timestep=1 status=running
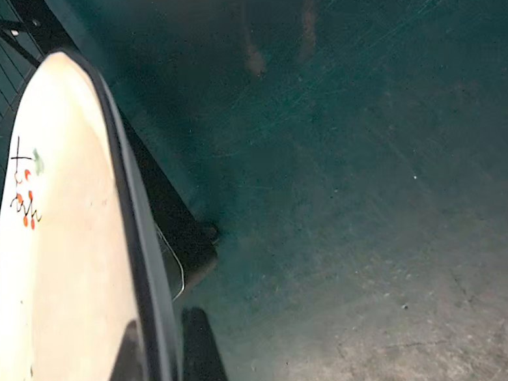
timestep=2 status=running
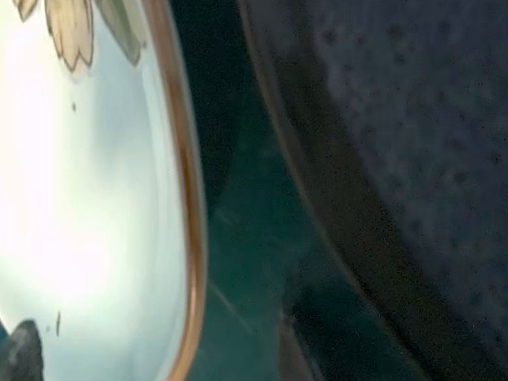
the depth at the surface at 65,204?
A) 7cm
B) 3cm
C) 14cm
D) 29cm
C) 14cm
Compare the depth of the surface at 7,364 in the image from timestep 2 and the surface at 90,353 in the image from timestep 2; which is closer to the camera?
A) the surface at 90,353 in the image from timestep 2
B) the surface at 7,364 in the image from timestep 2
B) the surface at 7,364 in the image from timestep 2
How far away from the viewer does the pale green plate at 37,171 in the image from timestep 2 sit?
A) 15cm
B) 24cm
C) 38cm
A) 15cm
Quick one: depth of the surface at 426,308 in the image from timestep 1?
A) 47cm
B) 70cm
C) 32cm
C) 32cm
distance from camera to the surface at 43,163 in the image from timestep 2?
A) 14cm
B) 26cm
A) 14cm
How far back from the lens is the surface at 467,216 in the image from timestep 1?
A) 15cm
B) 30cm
B) 30cm
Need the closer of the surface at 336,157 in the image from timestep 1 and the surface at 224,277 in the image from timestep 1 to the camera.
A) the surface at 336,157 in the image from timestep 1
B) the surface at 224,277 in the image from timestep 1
A) the surface at 336,157 in the image from timestep 1
